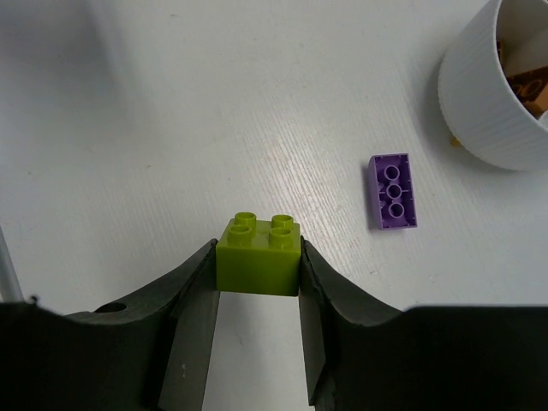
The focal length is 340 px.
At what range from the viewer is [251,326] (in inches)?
11.27

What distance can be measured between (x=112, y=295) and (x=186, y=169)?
0.408ft

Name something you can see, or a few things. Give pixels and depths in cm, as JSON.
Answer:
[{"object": "flat purple brick", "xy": [394, 191], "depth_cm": 28.8}, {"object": "yellow-green brick", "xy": [259, 248], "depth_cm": 12.3}]

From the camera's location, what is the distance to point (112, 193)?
0.956 feet

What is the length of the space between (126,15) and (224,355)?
0.319 meters

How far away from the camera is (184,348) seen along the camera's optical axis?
83mm

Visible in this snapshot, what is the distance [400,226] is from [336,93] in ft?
0.441

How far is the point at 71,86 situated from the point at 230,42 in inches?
5.89

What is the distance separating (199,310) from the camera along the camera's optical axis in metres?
0.100

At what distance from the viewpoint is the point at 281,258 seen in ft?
0.404

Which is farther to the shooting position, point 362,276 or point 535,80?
point 362,276

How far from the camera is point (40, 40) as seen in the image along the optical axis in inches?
11.87

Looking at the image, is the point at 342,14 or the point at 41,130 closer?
the point at 41,130

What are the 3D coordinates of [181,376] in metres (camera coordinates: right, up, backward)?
(-0.023, -0.040, -0.081)

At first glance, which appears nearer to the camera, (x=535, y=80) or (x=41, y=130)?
(x=535, y=80)

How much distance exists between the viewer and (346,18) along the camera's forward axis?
0.319 metres

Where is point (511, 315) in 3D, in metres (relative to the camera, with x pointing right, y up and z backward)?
(0.024, -0.011, -0.033)

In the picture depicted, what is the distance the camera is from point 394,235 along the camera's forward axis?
0.986ft
